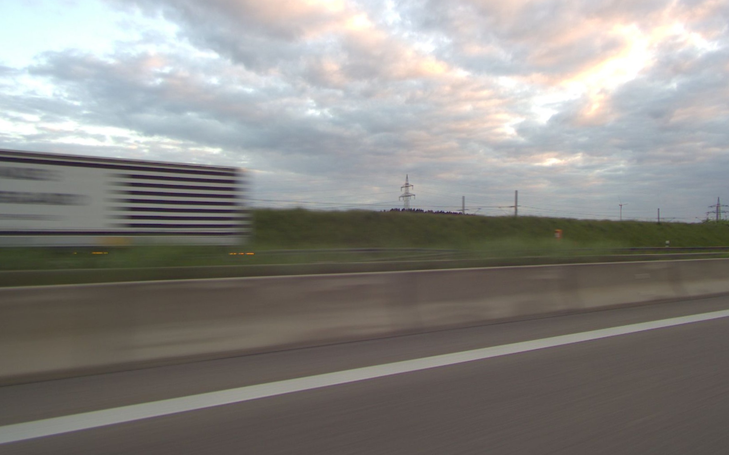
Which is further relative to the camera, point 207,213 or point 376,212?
point 376,212

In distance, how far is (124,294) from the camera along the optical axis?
15.1ft

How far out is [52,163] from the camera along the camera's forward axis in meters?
14.4

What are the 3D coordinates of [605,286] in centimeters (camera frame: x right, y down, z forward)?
(461, 108, 817)

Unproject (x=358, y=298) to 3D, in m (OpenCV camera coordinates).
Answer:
(-0.07, 0.90, 5.82)

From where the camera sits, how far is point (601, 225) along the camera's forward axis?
45974mm

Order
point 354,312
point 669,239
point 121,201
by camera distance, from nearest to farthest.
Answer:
point 354,312 → point 121,201 → point 669,239

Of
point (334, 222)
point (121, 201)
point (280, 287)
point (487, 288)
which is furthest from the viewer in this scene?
point (334, 222)

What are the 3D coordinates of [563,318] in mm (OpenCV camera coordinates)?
(3322, 1454, 7144)

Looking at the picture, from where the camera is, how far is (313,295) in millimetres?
5532

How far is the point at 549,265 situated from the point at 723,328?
105 inches

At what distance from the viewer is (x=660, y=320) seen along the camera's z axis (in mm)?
7041

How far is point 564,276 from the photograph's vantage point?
770 centimetres

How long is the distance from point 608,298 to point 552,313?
62.7 inches

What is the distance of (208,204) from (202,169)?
1242 mm

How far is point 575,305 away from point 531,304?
1019mm

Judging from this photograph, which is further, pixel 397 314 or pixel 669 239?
pixel 669 239

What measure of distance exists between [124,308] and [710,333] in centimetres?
770

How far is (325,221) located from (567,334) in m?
26.1

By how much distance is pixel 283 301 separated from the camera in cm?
535

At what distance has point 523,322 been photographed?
6.74 meters

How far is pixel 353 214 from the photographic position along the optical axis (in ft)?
109

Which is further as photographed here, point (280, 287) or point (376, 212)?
point (376, 212)
